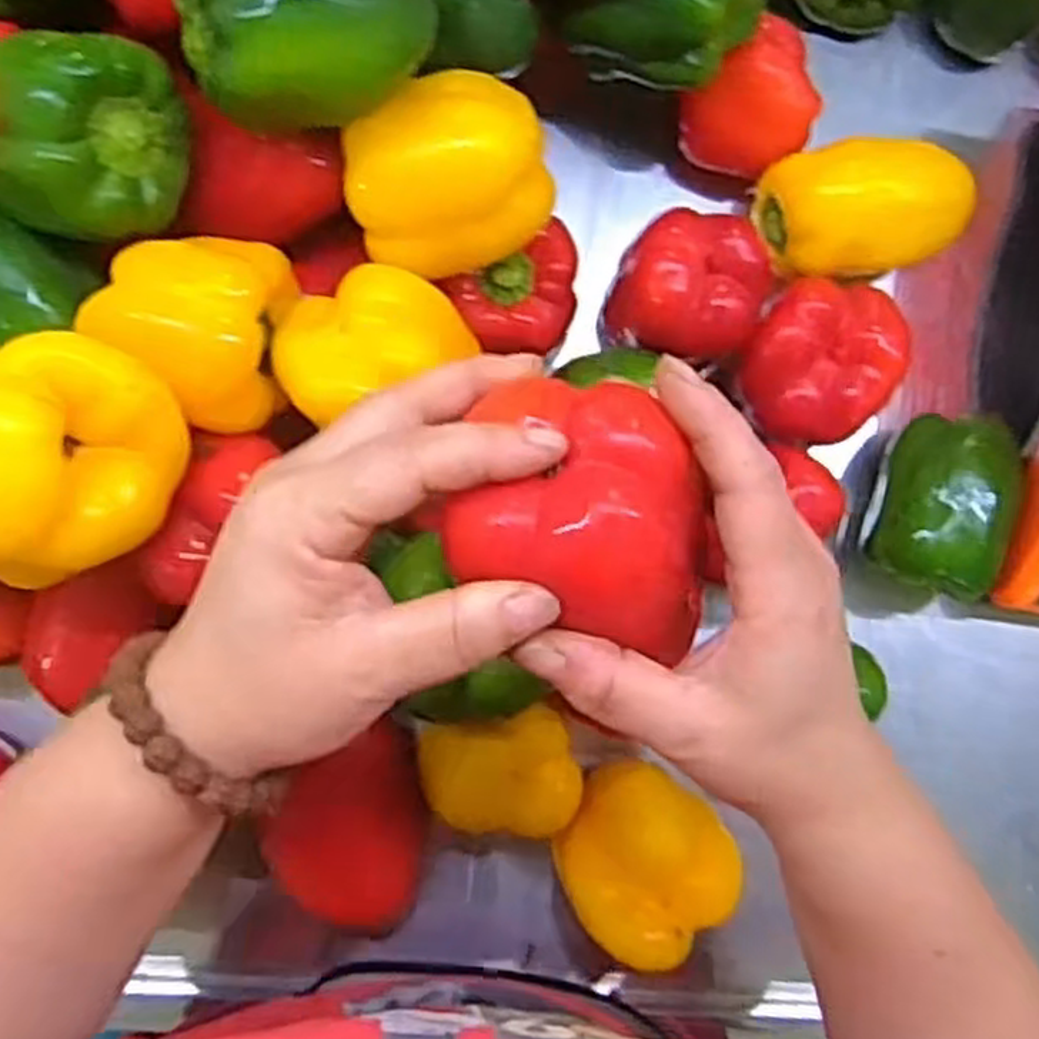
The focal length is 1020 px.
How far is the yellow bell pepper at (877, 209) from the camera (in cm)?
52.2
